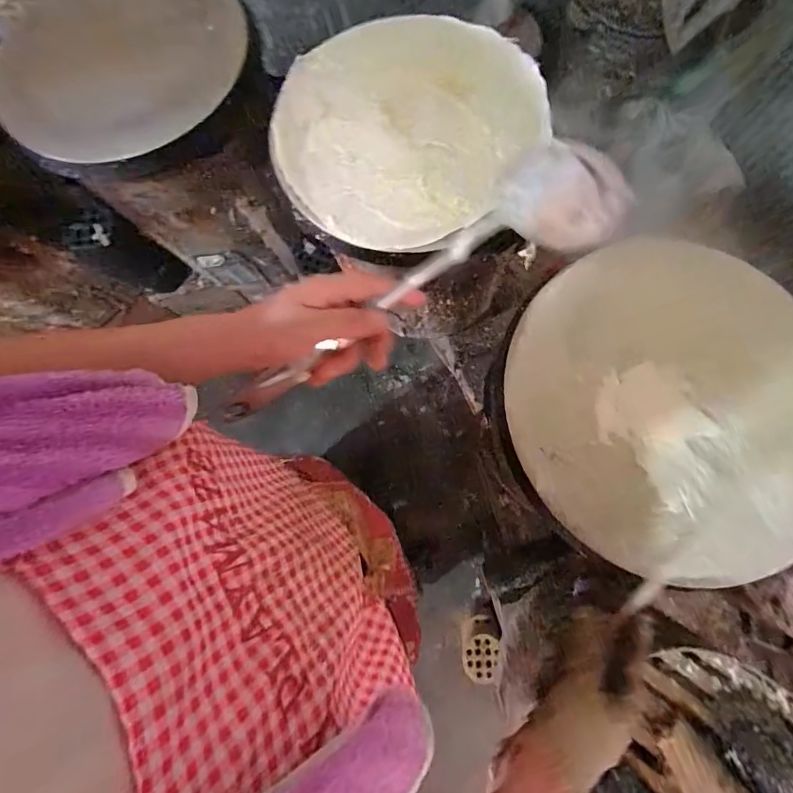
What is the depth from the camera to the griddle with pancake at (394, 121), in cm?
60.9
